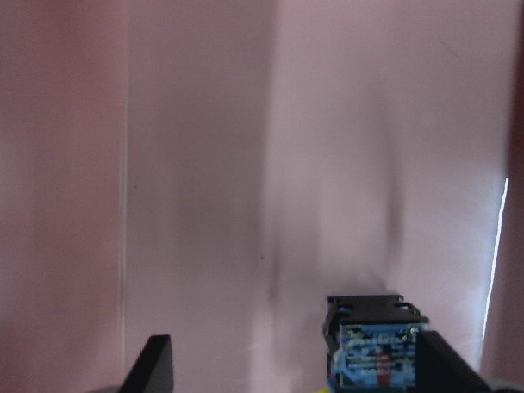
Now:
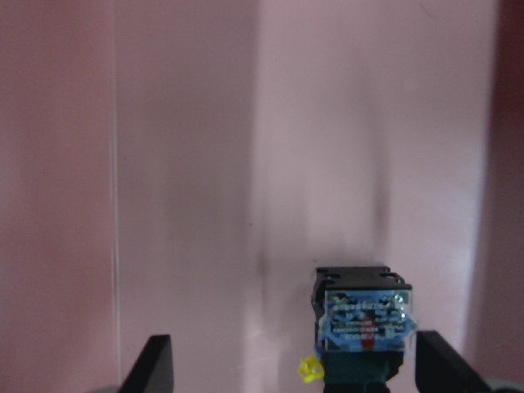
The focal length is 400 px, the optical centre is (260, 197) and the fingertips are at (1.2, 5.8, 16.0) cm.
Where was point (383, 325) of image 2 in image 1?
[399, 359]
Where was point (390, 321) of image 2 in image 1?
[407, 355]
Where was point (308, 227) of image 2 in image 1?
[320, 252]
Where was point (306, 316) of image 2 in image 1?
[318, 343]
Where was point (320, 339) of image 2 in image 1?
[333, 373]
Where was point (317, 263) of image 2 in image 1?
[329, 290]
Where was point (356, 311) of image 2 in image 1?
[372, 346]
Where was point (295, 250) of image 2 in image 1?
[306, 275]
